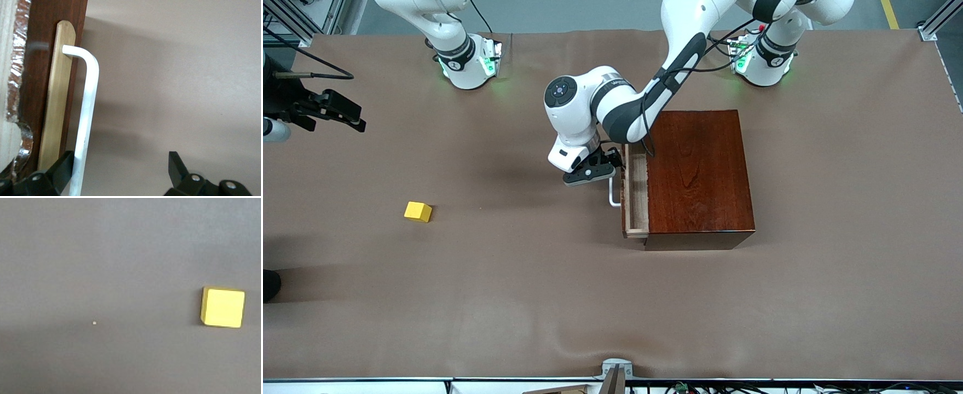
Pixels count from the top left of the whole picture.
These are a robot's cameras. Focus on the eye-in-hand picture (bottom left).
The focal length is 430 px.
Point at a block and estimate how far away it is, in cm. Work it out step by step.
Position in the image: (225, 308)
Edge pixels: (200, 305), (242, 309)
Apparent size = √((242 − 200)² + (309 − 305)²) = 42 px
True size ≈ 5.8 cm
Distance = focal length × true size / apparent size = 430 × 5.8 / 42 = 59.4 cm
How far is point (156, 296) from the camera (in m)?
0.625
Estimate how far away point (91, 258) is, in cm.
61.4
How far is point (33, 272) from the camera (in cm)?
61.8
